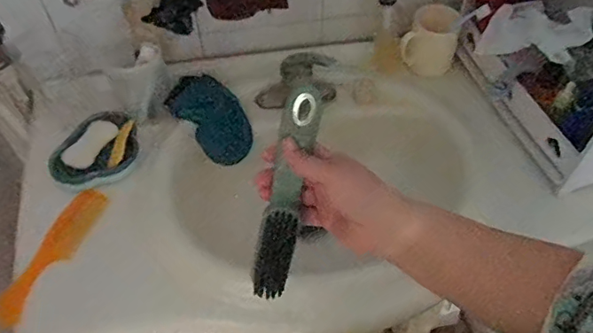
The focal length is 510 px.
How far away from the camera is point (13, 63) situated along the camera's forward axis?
75.8 cm

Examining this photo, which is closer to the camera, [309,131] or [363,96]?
[309,131]

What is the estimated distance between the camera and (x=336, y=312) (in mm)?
624

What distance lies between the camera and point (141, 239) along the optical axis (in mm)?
681

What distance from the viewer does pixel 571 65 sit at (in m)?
0.678

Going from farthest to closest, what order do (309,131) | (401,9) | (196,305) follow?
(401,9)
(196,305)
(309,131)

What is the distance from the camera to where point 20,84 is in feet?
2.534

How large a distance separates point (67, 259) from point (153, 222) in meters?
0.112

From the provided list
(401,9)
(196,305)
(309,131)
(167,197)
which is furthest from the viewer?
(401,9)

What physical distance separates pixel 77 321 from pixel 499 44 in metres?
0.718

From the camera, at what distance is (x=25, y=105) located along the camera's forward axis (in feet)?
2.568

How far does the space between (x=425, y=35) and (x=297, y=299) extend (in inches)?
18.65

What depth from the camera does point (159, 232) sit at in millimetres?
685

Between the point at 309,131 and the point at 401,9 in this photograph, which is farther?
the point at 401,9

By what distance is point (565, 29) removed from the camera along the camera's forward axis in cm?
71.0

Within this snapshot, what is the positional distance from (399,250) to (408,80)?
1.613 feet

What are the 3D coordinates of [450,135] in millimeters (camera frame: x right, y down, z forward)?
(256, -51, 820)

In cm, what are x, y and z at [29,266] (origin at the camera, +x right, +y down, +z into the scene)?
(-33.1, 12.5, 65.7)

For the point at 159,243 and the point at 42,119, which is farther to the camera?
the point at 42,119

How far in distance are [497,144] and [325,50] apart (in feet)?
1.070

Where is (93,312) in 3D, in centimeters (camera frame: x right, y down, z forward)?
(-24.6, 17.8, 63.5)

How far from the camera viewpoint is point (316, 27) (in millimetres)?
850

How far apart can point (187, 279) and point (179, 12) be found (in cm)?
36.3
